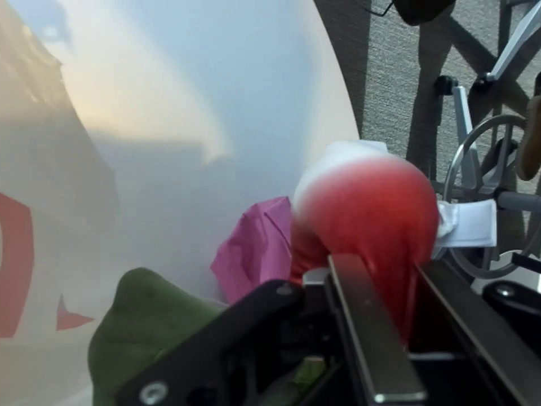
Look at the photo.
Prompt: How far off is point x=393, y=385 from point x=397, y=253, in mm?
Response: I get 64mm.

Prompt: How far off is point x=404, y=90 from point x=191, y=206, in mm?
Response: I get 1232mm.

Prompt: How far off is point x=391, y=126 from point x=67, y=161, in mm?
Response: I get 1241mm.

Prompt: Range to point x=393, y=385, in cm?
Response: It's roughly 7.3cm from the lens.

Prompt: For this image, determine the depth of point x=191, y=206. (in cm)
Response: About 35.5cm from the camera.

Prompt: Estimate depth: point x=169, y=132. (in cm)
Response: 34.0cm or so.

